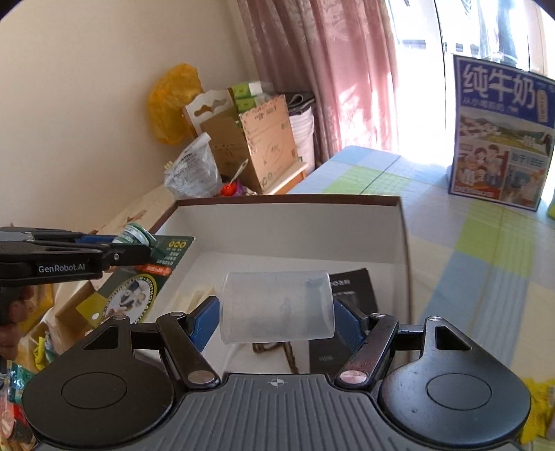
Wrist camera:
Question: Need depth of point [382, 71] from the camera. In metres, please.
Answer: about 1.105 m

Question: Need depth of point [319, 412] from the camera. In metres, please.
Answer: about 0.045 m

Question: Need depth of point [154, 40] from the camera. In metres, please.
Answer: about 1.118 m

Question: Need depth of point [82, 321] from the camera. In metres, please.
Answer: about 0.715 m

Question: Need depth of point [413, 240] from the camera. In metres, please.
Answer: about 0.376 m

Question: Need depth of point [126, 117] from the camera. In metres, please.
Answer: about 1.229 m

